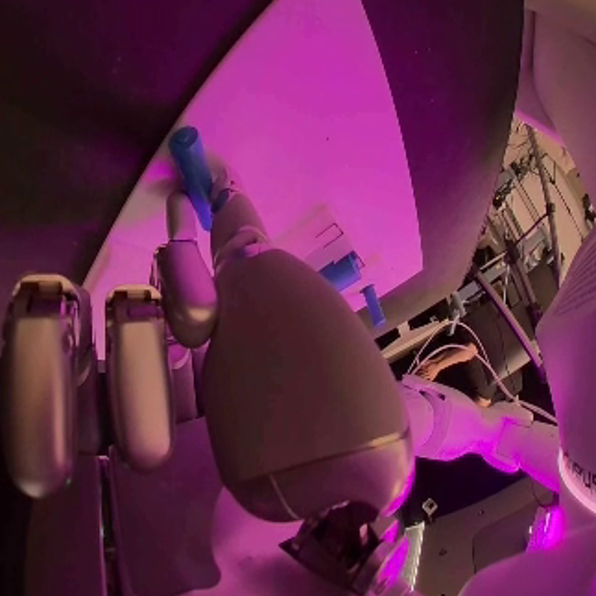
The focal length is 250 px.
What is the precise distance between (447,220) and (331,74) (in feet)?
0.848

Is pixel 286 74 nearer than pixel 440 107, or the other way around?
pixel 286 74

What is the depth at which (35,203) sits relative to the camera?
82 mm

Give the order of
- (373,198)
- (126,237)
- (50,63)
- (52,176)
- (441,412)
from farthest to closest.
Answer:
1. (441,412)
2. (373,198)
3. (126,237)
4. (52,176)
5. (50,63)

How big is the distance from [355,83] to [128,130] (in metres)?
0.114

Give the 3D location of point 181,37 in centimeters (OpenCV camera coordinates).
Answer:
(-4.0, -8.1, 6.7)

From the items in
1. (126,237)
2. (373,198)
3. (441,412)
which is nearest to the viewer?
(126,237)

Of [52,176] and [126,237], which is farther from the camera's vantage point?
[126,237]

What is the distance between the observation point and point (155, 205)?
120mm

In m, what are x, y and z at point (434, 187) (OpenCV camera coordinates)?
(0.136, -0.080, 0.218)

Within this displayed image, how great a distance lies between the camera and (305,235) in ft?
0.602

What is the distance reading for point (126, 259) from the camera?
14.2 cm

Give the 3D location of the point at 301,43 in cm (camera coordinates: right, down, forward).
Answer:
(0.7, -8.6, 8.5)

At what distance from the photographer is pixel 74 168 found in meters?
0.082

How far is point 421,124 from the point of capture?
14.9 cm

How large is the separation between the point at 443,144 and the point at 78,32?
23.9 cm

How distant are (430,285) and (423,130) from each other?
423 mm

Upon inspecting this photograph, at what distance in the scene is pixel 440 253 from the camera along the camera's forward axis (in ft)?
1.239

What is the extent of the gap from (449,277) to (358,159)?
50.1 cm

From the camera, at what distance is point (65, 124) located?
65 millimetres

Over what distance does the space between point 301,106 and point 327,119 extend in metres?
0.018

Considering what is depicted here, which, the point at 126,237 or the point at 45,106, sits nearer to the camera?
the point at 45,106

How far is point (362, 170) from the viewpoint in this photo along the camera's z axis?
0.162m
